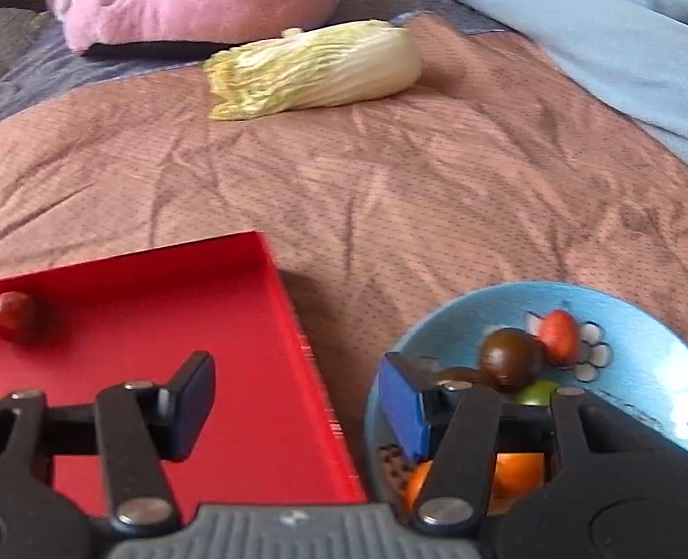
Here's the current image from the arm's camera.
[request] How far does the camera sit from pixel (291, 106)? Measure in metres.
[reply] 0.470
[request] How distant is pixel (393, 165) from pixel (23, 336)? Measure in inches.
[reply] 11.9
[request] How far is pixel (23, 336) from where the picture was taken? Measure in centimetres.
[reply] 27.1
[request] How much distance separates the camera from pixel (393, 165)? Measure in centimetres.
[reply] 40.7
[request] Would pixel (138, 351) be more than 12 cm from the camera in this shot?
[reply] yes
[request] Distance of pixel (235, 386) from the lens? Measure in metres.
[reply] 0.273
